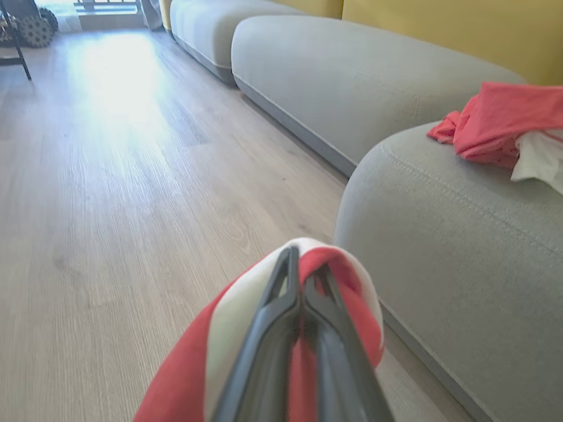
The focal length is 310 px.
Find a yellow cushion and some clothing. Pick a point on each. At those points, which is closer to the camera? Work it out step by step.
Yellow cushion: at (553, 39), depth ≈ 87.0 cm
Clothing: at (530, 129), depth ≈ 30.9 cm
Compare the depths: 30.9 < 87.0
Closer to the camera: clothing
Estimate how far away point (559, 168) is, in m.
0.33
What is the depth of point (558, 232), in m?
0.32
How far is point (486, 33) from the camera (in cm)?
101.9
